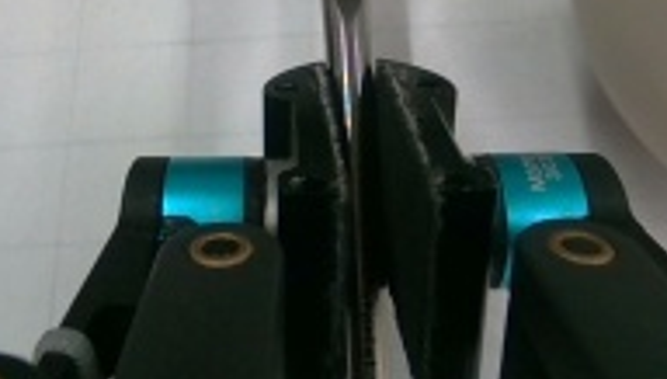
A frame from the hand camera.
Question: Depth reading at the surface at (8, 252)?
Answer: Roughly 0.136 m.

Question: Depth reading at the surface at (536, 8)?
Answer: Roughly 0.148 m.

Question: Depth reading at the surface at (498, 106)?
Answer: Roughly 0.141 m.

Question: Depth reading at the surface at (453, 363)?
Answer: Roughly 0.084 m.

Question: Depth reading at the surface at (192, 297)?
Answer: Roughly 0.064 m.

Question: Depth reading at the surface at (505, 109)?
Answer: Roughly 0.141 m.

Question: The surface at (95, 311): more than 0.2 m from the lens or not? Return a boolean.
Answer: False

